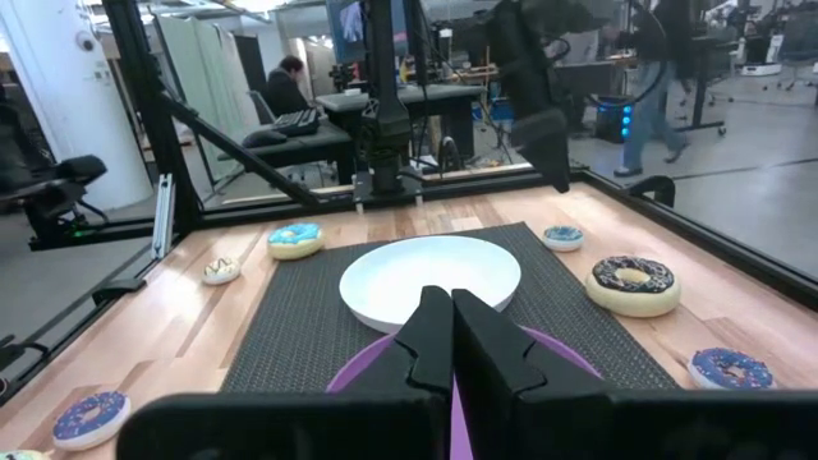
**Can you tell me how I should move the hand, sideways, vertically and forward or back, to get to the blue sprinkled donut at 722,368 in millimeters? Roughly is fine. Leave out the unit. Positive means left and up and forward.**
(-214, -141, +149)

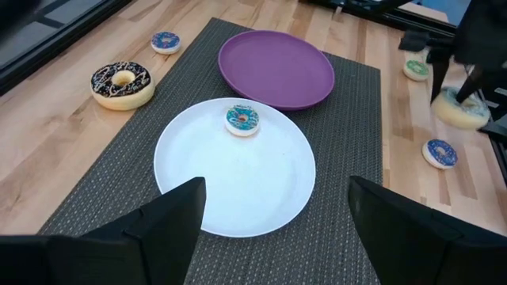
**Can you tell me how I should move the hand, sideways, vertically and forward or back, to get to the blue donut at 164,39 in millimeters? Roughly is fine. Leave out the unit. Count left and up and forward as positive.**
(+168, +76, +376)

